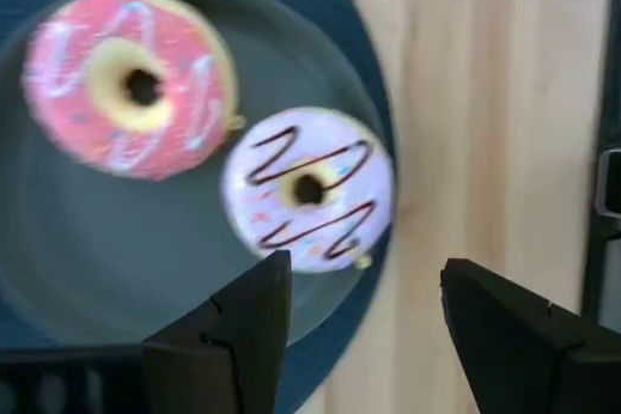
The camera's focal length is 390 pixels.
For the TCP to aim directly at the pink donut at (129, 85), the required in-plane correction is 10cm to the left and 5cm up.
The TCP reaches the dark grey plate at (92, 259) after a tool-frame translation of 13cm to the left, 3cm down and 7cm forward.
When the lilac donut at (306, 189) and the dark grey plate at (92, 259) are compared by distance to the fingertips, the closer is the lilac donut.
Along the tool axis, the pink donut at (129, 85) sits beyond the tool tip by 8cm.
